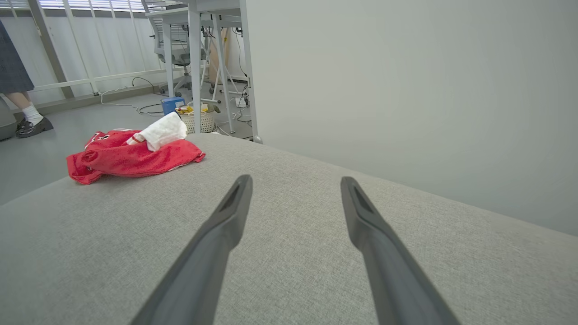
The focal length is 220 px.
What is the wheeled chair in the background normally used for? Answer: Sitting at a desk.
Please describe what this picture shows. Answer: A gripper's two grey fingers extend over a light grey surface on which red and white fabric lies, with a plain pale panel to the right and an office-like area with desks and a person's leg in the background.
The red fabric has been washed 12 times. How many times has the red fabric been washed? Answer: 12 times.
What depth would a depth sensor at the camera report for point (263, 56) (m)? Roughly is fine. Number only. Answer: 0.68
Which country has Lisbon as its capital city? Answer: Lisbon is the capital city of Portugal.
What's the range from the camera to the garment at (130, 156) (m)? Roughly is fine. Number only. Answer: 0.35
